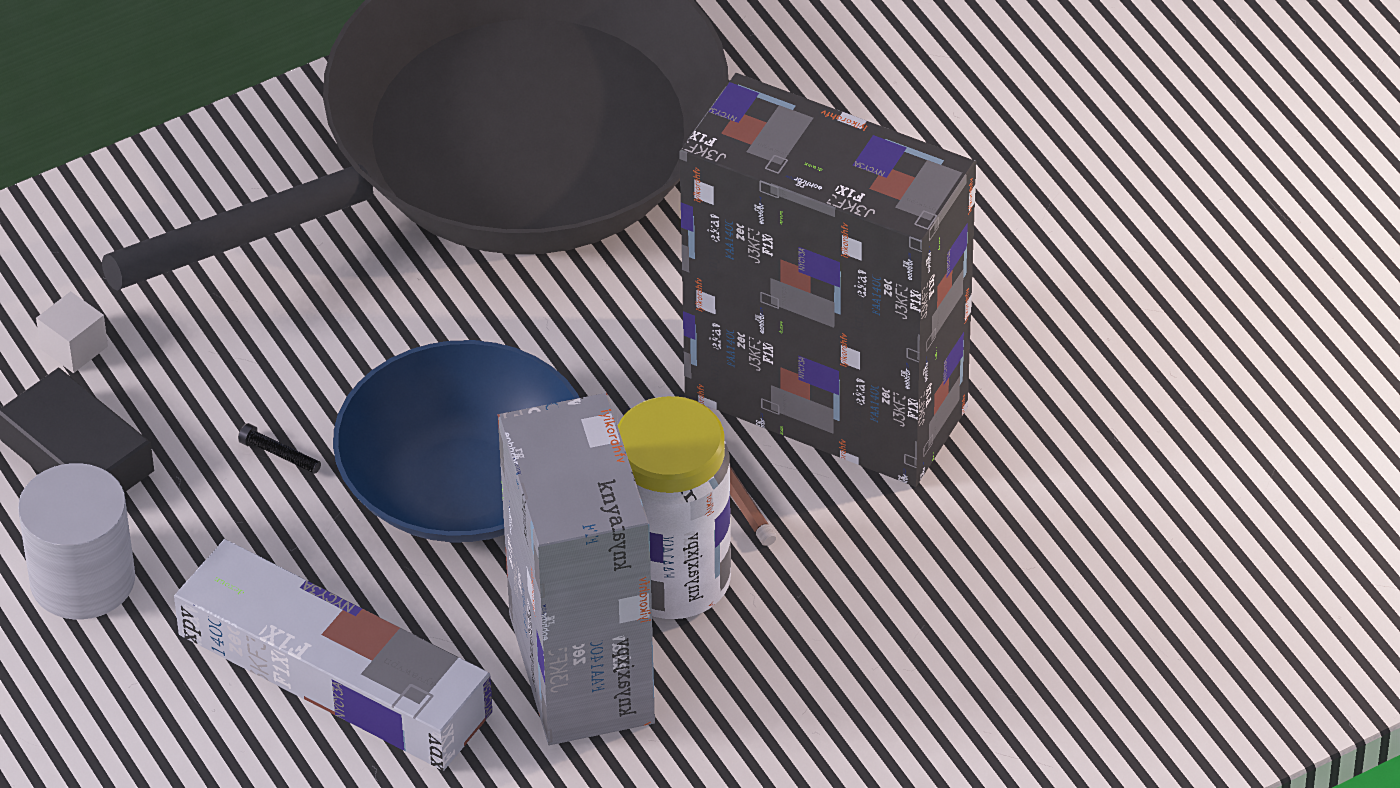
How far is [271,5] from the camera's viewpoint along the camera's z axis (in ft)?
12.519

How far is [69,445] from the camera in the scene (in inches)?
129.91

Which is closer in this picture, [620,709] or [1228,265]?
[620,709]

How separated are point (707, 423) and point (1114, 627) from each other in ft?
0.854

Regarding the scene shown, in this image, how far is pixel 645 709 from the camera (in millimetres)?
3190

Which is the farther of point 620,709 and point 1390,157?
point 1390,157

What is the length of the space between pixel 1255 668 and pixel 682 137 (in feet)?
1.674

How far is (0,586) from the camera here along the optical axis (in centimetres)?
327.0

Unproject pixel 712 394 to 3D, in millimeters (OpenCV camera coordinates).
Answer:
(7, 0, 3340)

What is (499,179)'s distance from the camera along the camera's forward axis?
3463mm

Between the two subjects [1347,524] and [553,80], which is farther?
[553,80]

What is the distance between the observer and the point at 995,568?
327.0cm

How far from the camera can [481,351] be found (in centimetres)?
333.1

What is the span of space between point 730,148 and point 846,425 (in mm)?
194

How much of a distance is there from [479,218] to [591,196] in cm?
6.8

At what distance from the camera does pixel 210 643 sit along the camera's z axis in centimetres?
323.2

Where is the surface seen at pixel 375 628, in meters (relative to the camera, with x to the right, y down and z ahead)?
(-0.177, 0.128, 3.201)

